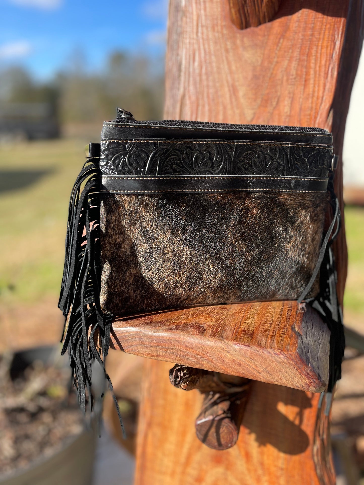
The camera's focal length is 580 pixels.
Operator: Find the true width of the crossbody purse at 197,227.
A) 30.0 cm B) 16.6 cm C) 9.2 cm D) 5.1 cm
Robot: A)
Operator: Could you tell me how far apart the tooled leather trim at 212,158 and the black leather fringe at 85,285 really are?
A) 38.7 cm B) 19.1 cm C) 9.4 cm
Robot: B)
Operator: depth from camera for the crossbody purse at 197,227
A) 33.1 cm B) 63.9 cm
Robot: B)
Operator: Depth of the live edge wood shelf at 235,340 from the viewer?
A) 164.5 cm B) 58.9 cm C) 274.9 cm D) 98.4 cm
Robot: B)
